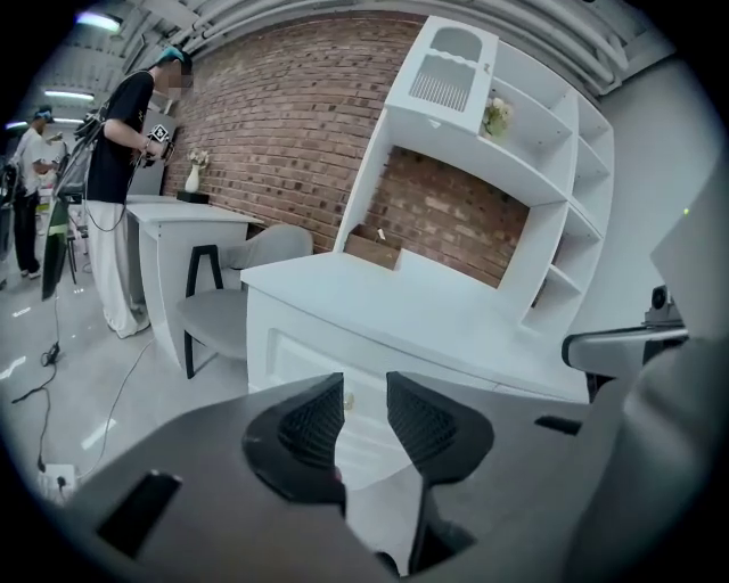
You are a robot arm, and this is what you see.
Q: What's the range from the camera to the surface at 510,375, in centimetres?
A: 18.9cm
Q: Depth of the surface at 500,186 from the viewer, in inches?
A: 22.3in
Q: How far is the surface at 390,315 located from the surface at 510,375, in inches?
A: 7.9in
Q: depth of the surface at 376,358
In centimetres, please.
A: 21.3cm
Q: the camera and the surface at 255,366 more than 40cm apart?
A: No
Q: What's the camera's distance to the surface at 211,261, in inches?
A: 23.5in
